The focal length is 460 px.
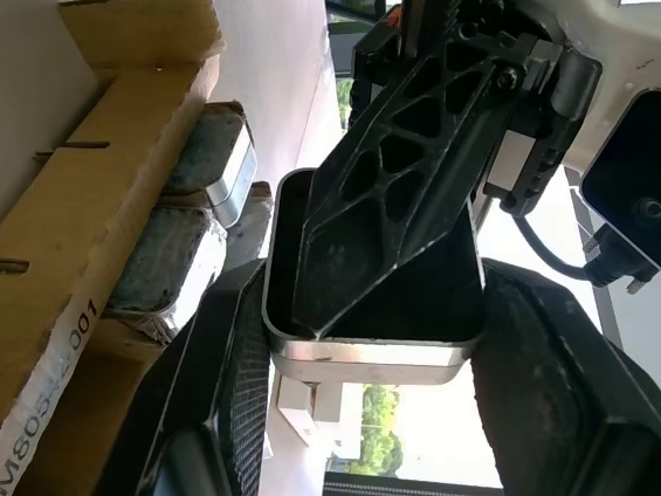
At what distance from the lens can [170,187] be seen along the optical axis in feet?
0.464

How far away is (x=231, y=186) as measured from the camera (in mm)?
149

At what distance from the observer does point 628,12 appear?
0.370 feet

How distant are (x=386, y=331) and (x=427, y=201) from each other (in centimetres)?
2.5

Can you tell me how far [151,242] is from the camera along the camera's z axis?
0.432ft

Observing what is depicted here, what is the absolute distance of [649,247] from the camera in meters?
0.124

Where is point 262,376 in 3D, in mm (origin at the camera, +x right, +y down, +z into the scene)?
(-12, 22, 80)

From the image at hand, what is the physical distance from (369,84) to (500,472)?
104mm

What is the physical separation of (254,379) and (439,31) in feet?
0.267

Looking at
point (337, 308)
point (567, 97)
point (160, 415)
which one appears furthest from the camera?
point (567, 97)

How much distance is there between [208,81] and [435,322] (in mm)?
126

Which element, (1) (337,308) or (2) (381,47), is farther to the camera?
(2) (381,47)

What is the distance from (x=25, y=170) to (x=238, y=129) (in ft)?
0.214

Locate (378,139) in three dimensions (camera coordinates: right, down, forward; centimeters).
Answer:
(0.9, -2.1, 8.9)

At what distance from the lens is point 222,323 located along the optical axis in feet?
0.230

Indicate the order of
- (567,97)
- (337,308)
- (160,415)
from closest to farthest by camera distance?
(160,415) → (337,308) → (567,97)

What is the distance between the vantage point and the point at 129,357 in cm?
12.9

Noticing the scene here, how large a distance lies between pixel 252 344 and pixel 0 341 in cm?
6.1

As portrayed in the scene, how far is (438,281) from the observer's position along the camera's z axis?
0.085 m

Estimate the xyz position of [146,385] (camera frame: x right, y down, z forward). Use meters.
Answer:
(-0.025, 0.019, 0.064)

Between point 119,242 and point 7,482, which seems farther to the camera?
point 119,242

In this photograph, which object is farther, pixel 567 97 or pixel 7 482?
pixel 567 97

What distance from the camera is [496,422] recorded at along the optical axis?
0.260 feet
